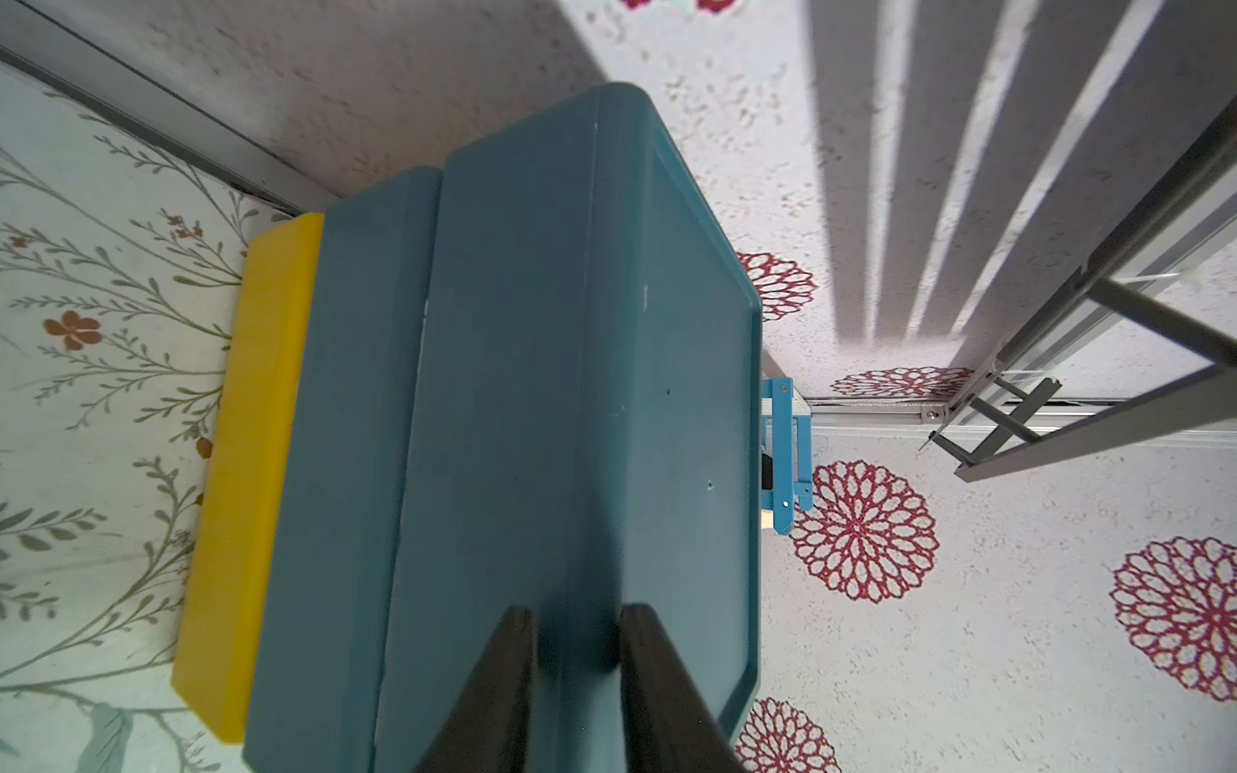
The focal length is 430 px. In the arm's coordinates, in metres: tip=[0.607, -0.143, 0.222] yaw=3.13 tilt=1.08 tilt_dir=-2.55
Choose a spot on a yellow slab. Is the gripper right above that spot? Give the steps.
Yellow slab: pixel (247, 469)
Going straight down, the gripper lands at: (588, 626)
Gap right in the image: about -0.009 m
Gap up in the image: about 0.023 m
Image right, in the arm's axes = (cos(yaw), sin(yaw)) = (cos(3.13), sin(3.13)) = (-1.000, 0.012)
Image up, in the arm's axes = (-sin(yaw), cos(yaw)) = (-0.012, -1.000)
Move = gap right * image right + gap up * image up = -0.009 * (-1.000, 0.012) + 0.023 * (-0.012, -1.000) = (0.009, -0.023) m
New position = tip + move = (0.607, -0.143) + (0.009, -0.023) = (0.616, -0.166) m
Distance to move = sqrt(0.009^2 + (-0.023)^2) = 0.025 m
Lined up (within 0.02 m)? 0.025 >= 0.02, so no
